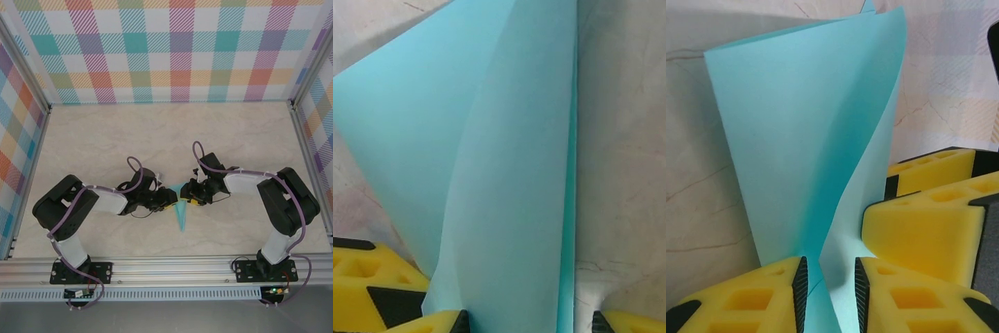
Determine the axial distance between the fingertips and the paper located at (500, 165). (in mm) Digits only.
8
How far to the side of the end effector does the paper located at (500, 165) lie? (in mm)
left: 7
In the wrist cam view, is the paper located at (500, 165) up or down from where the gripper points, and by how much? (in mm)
up: 38
